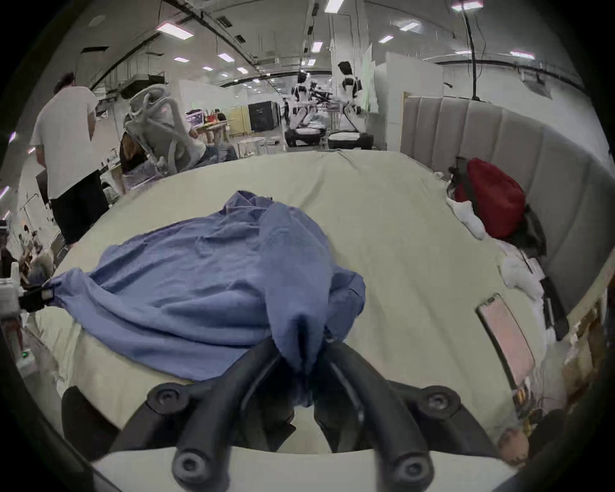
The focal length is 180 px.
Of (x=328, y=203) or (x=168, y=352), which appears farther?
(x=328, y=203)

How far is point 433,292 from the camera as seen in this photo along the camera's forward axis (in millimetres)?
230

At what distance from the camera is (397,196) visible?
462mm

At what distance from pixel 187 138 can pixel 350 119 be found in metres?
2.39

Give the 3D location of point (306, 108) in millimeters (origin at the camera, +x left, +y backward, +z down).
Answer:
(27, -2848, -2637)

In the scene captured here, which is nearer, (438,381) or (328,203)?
(438,381)

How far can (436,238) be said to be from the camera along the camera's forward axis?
32.2 centimetres

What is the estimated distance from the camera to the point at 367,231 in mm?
352

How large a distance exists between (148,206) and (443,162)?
1.26 m

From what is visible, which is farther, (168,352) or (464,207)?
(464,207)

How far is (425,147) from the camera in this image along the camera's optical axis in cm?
65.7

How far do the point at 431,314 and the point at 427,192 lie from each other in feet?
1.41

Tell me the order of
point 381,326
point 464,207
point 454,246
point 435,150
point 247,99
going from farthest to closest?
point 247,99
point 435,150
point 464,207
point 454,246
point 381,326

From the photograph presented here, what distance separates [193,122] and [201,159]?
2.803ft

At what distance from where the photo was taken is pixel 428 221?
14.44 inches

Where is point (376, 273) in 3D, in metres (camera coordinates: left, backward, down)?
(-0.108, -0.271, 0.042)

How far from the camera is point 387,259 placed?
0.29m

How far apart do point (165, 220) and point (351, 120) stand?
113.48 inches

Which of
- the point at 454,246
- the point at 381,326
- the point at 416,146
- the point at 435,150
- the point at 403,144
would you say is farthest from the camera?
the point at 403,144

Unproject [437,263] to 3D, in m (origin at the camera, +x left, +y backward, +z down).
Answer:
(-0.231, -0.272, 0.030)

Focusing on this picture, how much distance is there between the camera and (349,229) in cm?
36.0

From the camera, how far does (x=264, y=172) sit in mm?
671

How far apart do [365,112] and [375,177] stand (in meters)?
2.85
